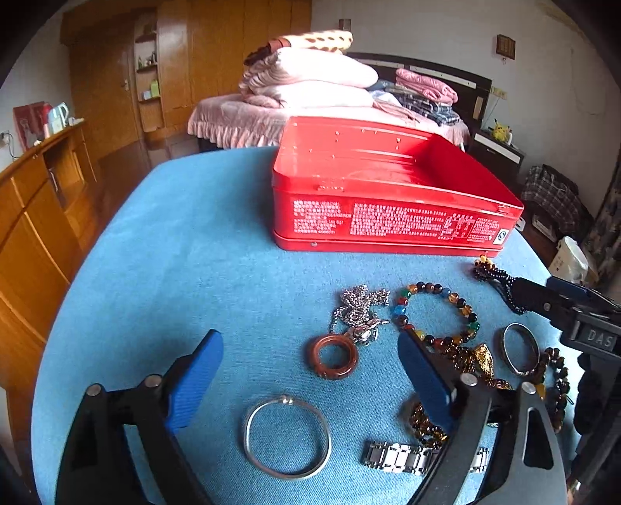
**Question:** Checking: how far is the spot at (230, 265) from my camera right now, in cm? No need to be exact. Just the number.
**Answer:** 19

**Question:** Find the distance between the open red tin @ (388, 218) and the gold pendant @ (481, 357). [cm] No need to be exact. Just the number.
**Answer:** 13

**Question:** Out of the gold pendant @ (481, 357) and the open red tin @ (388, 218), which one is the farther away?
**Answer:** open red tin

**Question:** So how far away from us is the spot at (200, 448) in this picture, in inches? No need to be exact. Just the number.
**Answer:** 4

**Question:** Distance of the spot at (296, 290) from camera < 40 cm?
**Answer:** yes

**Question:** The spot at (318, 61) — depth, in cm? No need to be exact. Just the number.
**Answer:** 81

